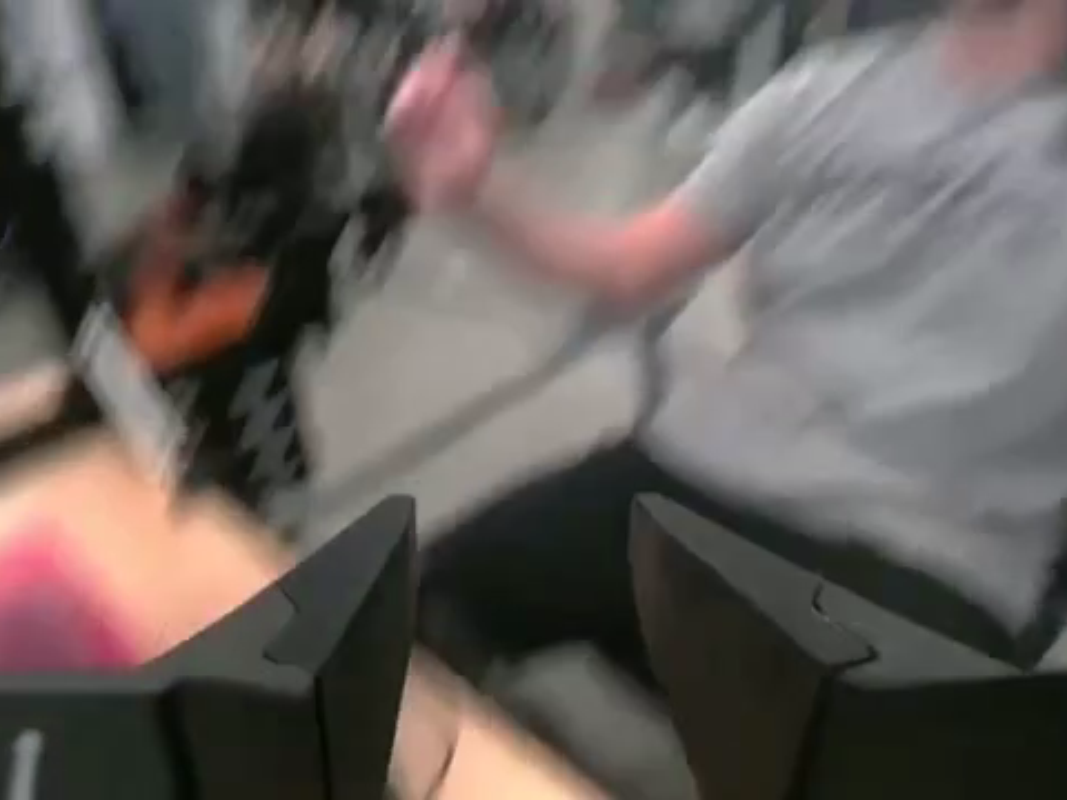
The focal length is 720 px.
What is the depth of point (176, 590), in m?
0.559
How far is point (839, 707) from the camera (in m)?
0.058
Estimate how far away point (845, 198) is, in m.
0.560
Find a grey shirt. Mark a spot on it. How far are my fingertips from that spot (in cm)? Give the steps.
Where the fingertips would meet: at (528, 531), depth ≈ 11.0 cm
Grey shirt: at (916, 412), depth ≈ 53.9 cm
Forward = object depth − fingertip depth = 53.9 − 11.0 = 42.9 cm
Right of the fingertips ≈ 33.3 cm
Down from the fingertips ≈ -1.4 cm
Distance = √(forward² + right² + down²) = √(42.9² + 33.3² + (-1.4)²) = 54.3 cm
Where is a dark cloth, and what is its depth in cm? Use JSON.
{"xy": [527, 581], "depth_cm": 60.1}
